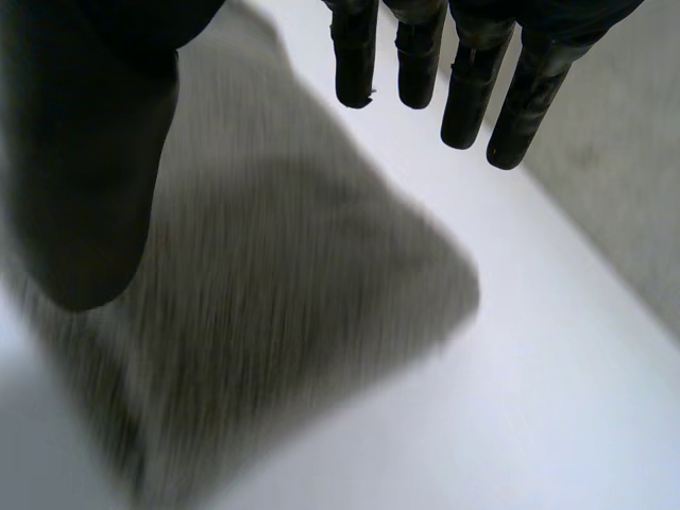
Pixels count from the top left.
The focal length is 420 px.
How far is the spot at pixel (582, 199) beyond the spot at pixel (664, 346) as seen from the camera?
(A) 0.048 m
(B) 0.093 m
(C) 0.181 m
(D) 0.353 m
B

How far is the spot at pixel (557, 249) beyond the spot at pixel (626, 491) as seen from the camera?
(A) 0.229 m
(B) 0.443 m
(C) 0.855 m
(D) 0.119 m
A

I'd like the distance from the camera to the spot at pixel (563, 201).
(A) 0.340 m
(B) 0.619 m
B

Depth of the spot at pixel (601, 135) from the viewer?
(A) 0.571 m
(B) 1.090 m
A

How far is it from the spot at pixel (664, 346) over to the spot at pixel (655, 198)?
(A) 0.058 m
(B) 0.106 m
(C) 0.032 m
(D) 0.193 m
D

does the spot at pixel (655, 198) exceed 1 m in distance from the camera
(A) No
(B) Yes
A

